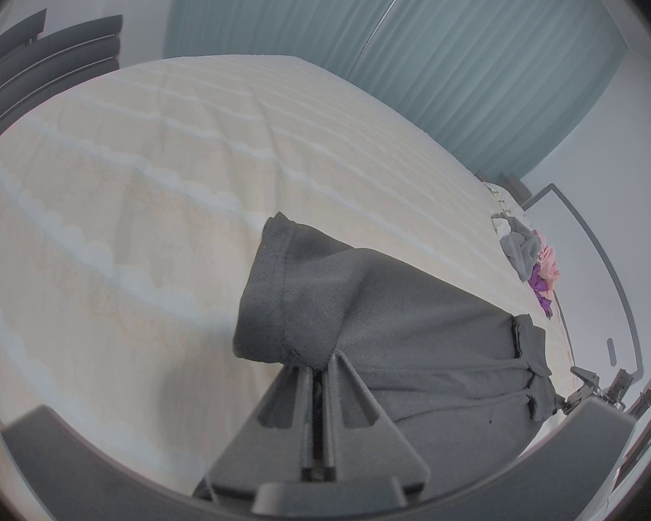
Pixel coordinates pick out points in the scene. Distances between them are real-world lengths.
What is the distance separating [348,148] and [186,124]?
22.1 cm

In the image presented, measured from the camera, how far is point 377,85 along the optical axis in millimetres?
1038

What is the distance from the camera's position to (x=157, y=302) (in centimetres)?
8.3

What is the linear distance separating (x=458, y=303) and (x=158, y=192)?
0.296 meters

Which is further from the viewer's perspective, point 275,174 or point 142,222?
point 275,174

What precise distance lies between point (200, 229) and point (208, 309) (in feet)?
0.174

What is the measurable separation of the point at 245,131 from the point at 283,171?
0.248ft

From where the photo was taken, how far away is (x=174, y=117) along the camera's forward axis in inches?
5.90

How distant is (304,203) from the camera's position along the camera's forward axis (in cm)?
17.0

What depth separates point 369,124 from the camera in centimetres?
41.8

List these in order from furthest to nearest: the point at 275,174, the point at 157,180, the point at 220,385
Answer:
the point at 275,174 > the point at 157,180 > the point at 220,385

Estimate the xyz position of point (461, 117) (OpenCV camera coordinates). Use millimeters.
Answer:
(1011, -1033, 1065)

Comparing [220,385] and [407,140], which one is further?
[407,140]

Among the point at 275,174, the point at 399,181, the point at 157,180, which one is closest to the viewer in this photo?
the point at 157,180

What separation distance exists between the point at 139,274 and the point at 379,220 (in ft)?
0.701

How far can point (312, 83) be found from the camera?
458mm

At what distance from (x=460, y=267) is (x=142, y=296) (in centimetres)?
34.0

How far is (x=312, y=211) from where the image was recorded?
0.557ft

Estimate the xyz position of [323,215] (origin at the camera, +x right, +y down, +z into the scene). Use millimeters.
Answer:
(-2, -40, 174)

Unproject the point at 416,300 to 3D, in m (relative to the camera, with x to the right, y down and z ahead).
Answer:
(0.083, 0.037, 0.170)

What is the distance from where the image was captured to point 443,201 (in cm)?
36.8

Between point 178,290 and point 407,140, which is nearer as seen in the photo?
point 178,290

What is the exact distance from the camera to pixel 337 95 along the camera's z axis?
47.7 centimetres
